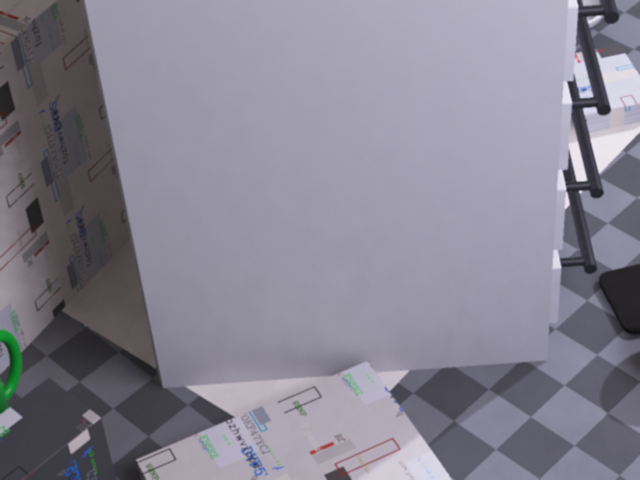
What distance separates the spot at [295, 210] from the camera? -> Roughly 1.18 m.
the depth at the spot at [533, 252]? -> Roughly 1.23 m.
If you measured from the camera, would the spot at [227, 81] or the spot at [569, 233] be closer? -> The spot at [227, 81].
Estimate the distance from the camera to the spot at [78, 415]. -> Roughly 1.18 m.
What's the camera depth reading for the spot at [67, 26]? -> Roughly 1.26 m.
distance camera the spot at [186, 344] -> Roughly 1.28 m.
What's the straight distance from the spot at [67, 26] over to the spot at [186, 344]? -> Roughly 0.27 m.
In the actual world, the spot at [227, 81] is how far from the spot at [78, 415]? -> Roughly 0.28 m.
